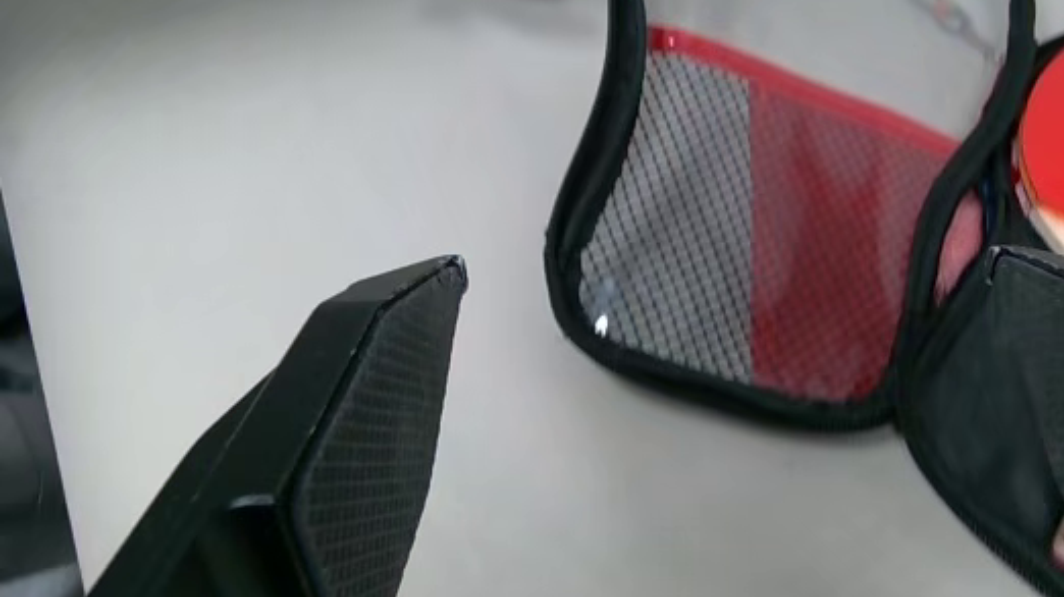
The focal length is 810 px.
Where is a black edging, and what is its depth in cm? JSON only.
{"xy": [596, 168], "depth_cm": 25.6}
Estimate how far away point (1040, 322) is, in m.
0.093
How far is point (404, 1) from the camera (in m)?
0.306
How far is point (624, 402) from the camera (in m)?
0.226
